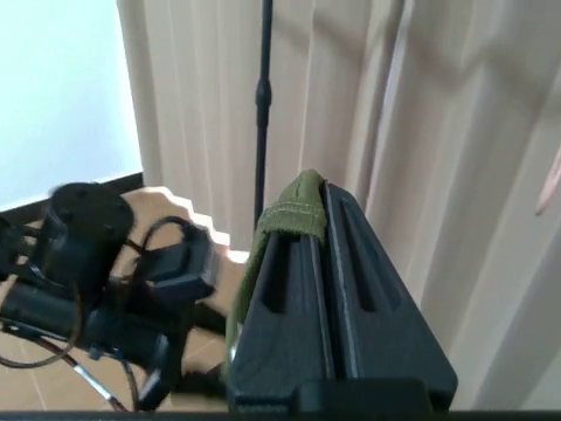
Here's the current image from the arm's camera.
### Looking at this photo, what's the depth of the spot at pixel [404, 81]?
About 71 centimetres from the camera.

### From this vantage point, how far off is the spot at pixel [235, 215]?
129 centimetres or so.

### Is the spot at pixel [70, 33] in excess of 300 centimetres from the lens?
No

